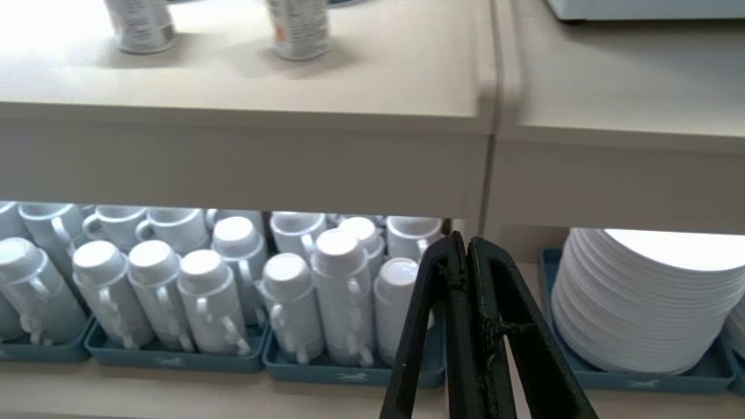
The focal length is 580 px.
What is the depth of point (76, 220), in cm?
82.3
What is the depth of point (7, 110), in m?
0.437
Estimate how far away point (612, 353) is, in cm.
82.3
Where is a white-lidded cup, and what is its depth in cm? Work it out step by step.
Location: (285, 282)
Endpoints: (268, 315), (317, 302)
Size in the image = sqrt((317 - 268)^2 + (315 - 302)^2) = 51 px
Real size ≈ 6.8 cm
Depth = focal length * real size / size in the image = 580 * 6.8 / 51 = 77.3 cm
